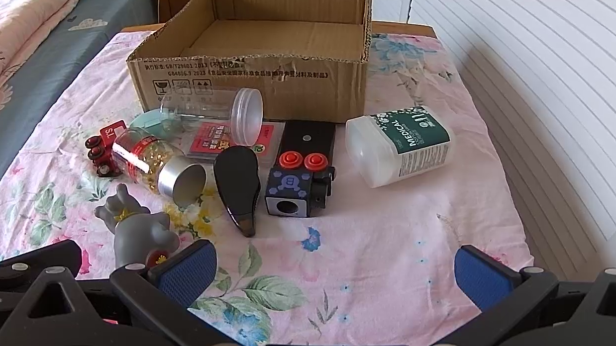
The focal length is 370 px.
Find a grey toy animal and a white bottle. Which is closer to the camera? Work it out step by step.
Grey toy animal: at (146, 239), depth ≈ 23.1 cm
White bottle: at (394, 145), depth ≈ 30.5 cm
Compare the depths: 23.1 < 30.5
Answer: grey toy animal
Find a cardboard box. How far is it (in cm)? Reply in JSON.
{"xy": [295, 44], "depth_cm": 48.8}
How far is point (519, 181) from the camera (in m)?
0.543
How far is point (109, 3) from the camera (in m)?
0.913
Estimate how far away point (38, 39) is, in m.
0.732
